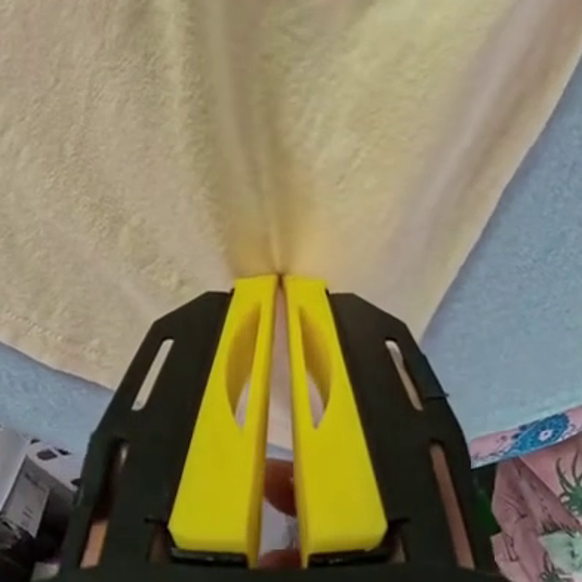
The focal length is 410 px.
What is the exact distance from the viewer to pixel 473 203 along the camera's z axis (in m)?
0.188

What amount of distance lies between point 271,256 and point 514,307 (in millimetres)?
153

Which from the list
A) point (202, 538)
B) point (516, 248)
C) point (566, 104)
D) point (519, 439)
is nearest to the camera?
point (202, 538)

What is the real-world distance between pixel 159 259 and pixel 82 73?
8.9cm

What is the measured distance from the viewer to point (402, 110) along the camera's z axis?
0.156 meters

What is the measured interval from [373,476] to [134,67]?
161 millimetres

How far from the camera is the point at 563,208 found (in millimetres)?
200

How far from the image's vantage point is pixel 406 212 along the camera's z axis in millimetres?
179

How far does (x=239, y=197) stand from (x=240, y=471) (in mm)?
129

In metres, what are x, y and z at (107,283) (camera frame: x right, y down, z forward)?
(-0.090, -0.004, 0.191)

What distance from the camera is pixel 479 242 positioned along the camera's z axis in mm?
205

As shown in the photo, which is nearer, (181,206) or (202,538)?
(202,538)

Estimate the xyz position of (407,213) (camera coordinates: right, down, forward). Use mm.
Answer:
(52, -34, 180)

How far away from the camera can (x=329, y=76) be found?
15.2 centimetres

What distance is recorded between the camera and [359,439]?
0.075m

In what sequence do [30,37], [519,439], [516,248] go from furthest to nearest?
1. [519,439]
2. [516,248]
3. [30,37]

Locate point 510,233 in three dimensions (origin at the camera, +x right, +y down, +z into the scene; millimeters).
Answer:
(117, -31, 204)

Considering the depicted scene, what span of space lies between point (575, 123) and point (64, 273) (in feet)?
0.880

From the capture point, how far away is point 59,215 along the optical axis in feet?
0.561

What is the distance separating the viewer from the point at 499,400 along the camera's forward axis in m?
0.274

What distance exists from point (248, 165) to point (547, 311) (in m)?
0.206

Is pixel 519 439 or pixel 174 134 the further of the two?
pixel 519 439

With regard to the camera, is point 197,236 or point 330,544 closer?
point 330,544
